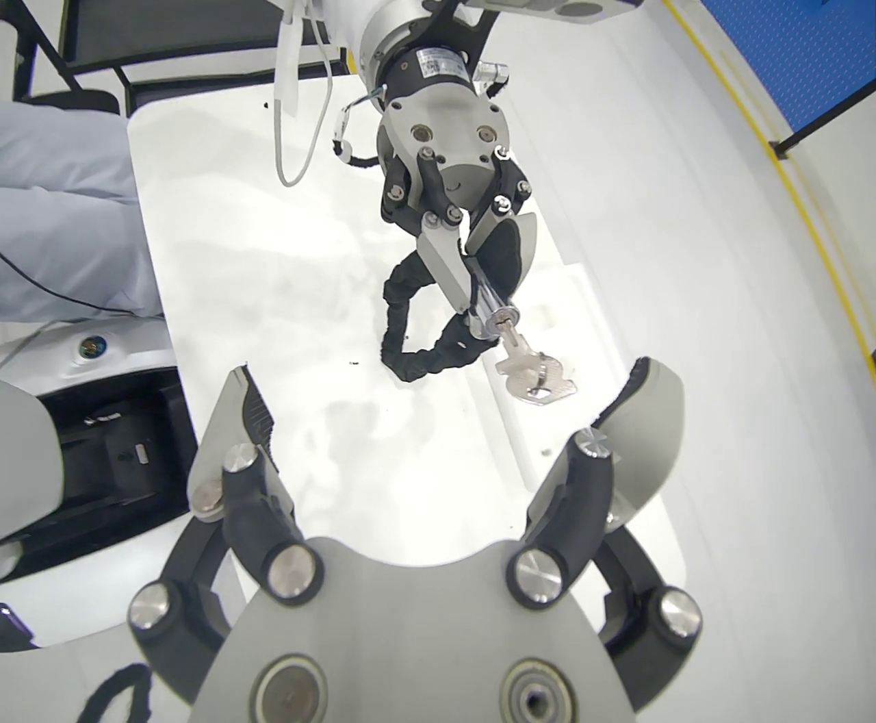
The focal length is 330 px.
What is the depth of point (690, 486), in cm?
123.3
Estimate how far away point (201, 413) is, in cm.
40.1
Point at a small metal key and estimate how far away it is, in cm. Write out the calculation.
Pixel: (534, 375)
Edges: (509, 392), (541, 353)
Size in pixels = sqrt((541 - 509)^2 + (392 - 353)^2) = 50 px
Physical size ≈ 2.2 cm
Distance from the camera = focal length * physical size / size in pixels = 330 * 2.2 / 50 = 14.5 cm
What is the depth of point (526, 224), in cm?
16.5
